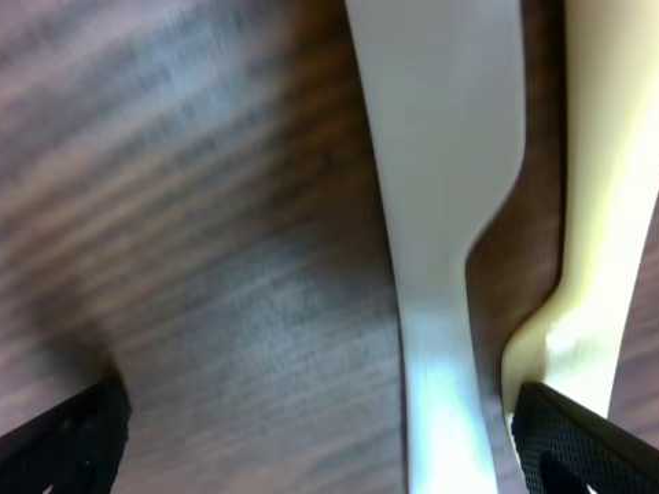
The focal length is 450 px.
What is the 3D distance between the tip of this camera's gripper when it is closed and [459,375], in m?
0.031

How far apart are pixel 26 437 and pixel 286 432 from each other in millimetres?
53

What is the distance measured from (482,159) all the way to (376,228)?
0.80 inches

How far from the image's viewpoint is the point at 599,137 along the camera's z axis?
0.223 ft

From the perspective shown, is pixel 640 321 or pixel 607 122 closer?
pixel 607 122

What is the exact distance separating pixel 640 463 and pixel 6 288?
0.347 feet

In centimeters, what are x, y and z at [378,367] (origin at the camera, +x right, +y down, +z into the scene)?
(1.0, 2.5, 9.3)

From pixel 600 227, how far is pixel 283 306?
5.7 centimetres

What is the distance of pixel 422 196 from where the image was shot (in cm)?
7.5

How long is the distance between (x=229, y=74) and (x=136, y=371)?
63mm

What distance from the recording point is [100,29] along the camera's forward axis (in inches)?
2.35

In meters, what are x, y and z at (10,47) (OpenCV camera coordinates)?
(-0.045, -0.028, 0.060)

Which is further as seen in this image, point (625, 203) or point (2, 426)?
point (2, 426)

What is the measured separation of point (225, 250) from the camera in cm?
7.8

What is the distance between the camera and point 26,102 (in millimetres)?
64

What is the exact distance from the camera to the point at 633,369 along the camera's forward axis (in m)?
0.098

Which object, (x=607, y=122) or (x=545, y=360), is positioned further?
(x=545, y=360)

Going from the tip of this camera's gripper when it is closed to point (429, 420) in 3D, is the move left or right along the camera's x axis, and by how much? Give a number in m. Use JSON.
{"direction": "right", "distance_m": 0.026}

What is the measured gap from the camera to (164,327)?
3.36 inches

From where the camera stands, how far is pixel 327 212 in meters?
0.075

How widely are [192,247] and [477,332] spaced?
0.057 metres

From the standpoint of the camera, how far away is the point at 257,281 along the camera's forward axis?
0.081 metres

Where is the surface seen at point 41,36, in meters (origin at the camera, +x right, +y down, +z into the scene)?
(-0.040, -0.029, 0.060)

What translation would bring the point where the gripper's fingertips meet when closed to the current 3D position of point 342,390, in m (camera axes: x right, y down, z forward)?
(0.006, -0.004, 0.001)
